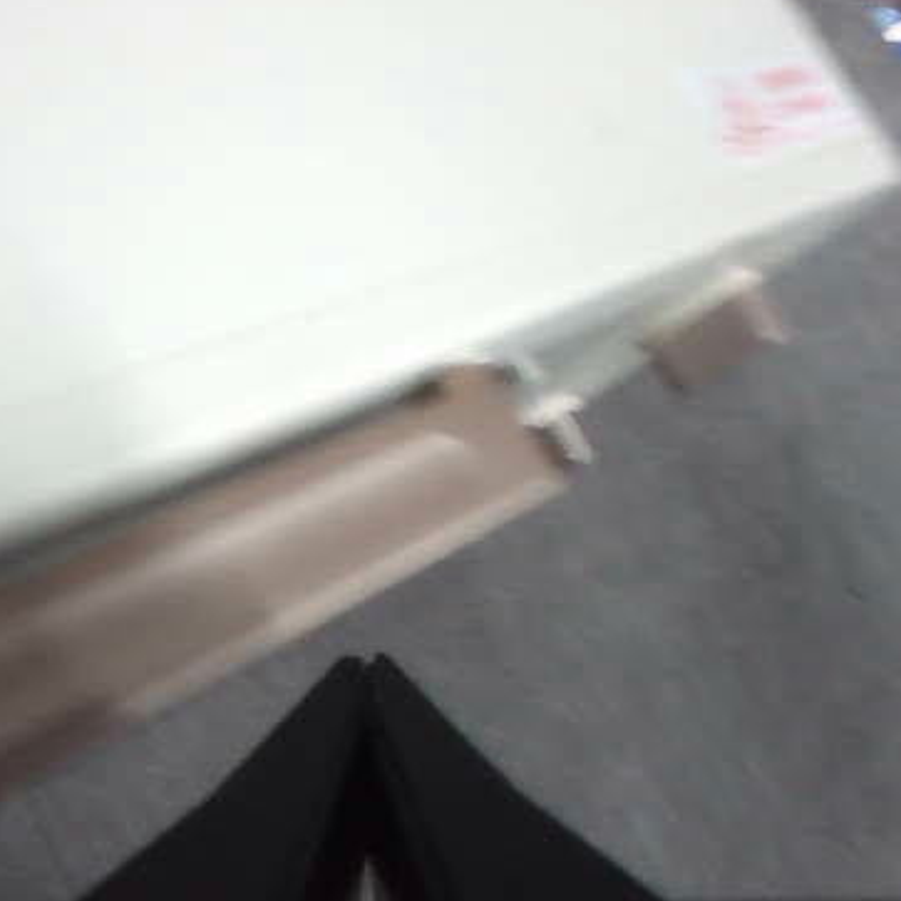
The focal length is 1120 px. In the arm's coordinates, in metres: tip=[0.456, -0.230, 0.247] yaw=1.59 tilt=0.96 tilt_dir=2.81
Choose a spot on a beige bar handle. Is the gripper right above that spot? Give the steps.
Beige bar handle: pixel (147, 587)
Going straight down, the gripper lands at: (280, 790)
Offset right in the image ~ -0.018 m
Offset up in the image ~ 0.026 m
Image right, in the arm's axes = (cos(yaw), sin(yaw)) = (cos(1.59), sin(1.59)) = (-0.019, 1.000)
Image up, in the arm's axes = (-sin(yaw), cos(yaw)) = (-1.000, -0.019)
Move = offset right * image right + offset up * image up = -0.018 * (-0.019, 1.000) + 0.026 * (-1.000, -0.019) = (-0.026, -0.018) m
Goal = tip + move = (0.456, -0.230) + (-0.026, -0.018) = (0.430, -0.248) m
Distance to move = sqrt((-0.026)**2 + (-0.018)**2) = 0.032 m
Lined up (within 0.02 m)? 0.032 >= 0.02, so no
